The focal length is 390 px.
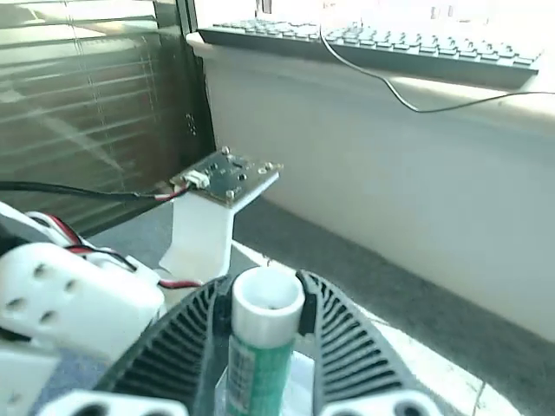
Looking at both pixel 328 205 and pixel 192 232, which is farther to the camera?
pixel 328 205

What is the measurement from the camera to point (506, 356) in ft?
1.450

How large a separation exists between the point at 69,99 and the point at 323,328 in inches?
25.59

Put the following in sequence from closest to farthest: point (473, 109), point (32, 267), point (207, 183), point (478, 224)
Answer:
point (32, 267), point (207, 183), point (473, 109), point (478, 224)

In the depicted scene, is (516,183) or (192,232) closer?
(192,232)

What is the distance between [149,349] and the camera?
0.287 feet

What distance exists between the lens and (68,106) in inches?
24.12

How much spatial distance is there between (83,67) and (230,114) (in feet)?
0.788

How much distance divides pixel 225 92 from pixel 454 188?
0.421 meters

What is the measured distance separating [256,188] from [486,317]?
0.432 meters

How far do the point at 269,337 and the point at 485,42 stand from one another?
17.95 inches

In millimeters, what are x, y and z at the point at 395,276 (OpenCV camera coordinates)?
(153, 96, 555)

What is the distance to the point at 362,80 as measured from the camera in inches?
17.61

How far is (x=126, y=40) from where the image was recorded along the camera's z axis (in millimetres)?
642

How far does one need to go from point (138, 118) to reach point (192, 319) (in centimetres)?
67.0

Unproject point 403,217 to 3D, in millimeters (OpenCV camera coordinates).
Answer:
(158, 13, 531)

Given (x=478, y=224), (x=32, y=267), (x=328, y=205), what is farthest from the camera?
(x=328, y=205)

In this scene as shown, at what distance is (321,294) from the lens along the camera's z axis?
0.376 feet

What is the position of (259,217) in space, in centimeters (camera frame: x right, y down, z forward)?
(-4.9, 1.7, 68.9)

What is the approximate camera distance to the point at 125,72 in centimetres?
65.7

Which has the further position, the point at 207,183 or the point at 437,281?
the point at 437,281

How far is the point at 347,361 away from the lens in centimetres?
8.8

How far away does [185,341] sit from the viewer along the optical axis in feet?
0.307
